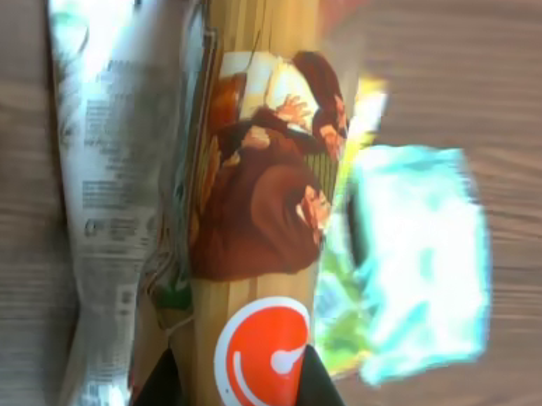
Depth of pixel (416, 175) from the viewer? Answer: Roughly 248 millimeters.
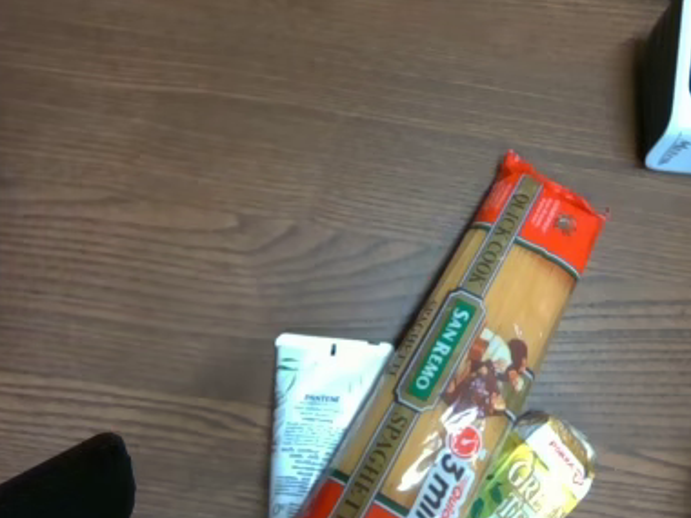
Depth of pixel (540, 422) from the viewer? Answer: Roughly 344 millimeters.
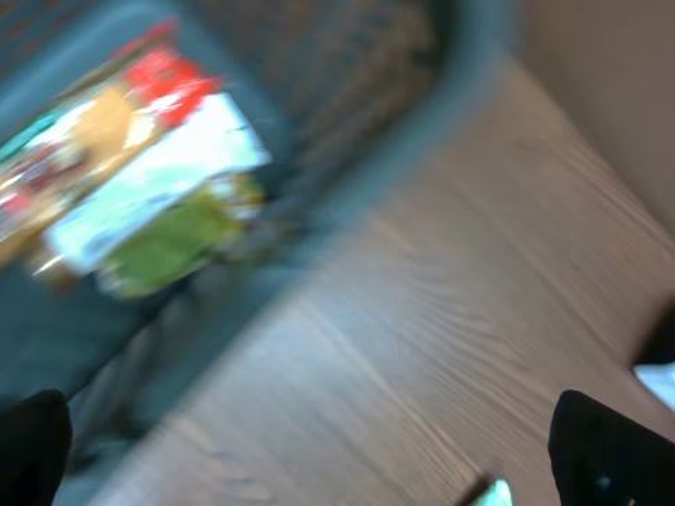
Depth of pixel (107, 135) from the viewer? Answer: Roughly 366 millimeters.
